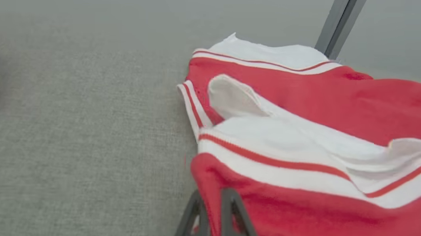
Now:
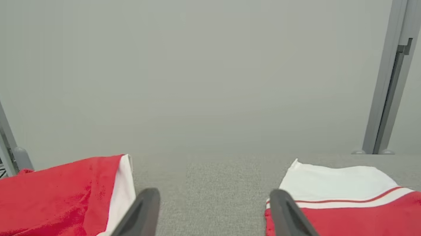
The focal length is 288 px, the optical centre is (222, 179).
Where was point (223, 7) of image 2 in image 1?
out of view
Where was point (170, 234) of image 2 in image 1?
[46, 132]
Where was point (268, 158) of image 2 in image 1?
[211, 40]
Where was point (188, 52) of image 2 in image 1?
out of view
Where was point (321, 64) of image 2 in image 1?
out of view
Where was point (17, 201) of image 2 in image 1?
out of view
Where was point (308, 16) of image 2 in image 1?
out of view
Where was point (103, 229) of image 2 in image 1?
out of view
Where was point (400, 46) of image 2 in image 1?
out of view
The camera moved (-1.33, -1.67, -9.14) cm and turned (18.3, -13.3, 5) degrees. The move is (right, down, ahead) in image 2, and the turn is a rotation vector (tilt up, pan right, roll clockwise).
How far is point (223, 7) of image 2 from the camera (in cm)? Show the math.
Same point in image 1: out of view, so can't triangulate
Estimated depth: about 59.7 cm
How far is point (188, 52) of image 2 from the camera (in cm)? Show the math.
Same point in image 1: out of view, so can't triangulate
Estimated depth: about 64.8 cm
